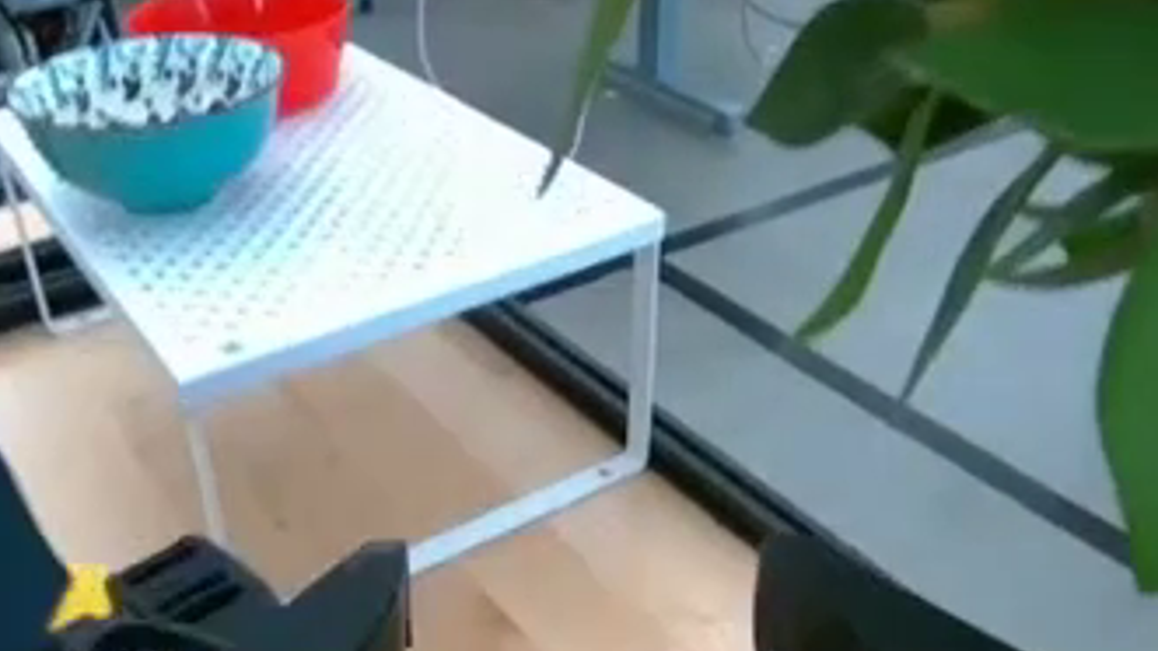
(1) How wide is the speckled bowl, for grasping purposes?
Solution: 100 mm
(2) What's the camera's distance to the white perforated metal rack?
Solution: 487 mm
